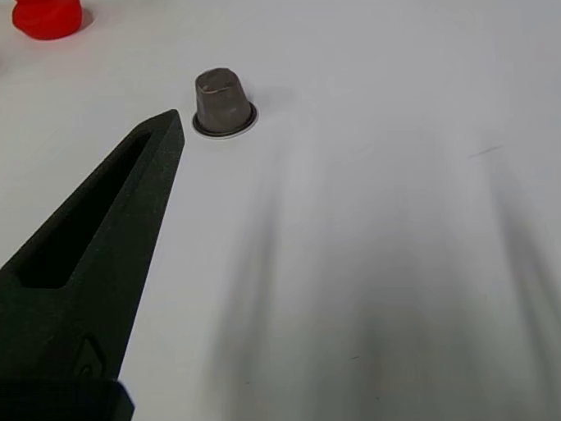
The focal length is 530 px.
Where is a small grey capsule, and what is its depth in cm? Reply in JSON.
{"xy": [223, 105], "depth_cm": 28.3}
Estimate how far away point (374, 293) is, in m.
0.220
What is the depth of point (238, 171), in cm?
27.3
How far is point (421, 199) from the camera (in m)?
0.257
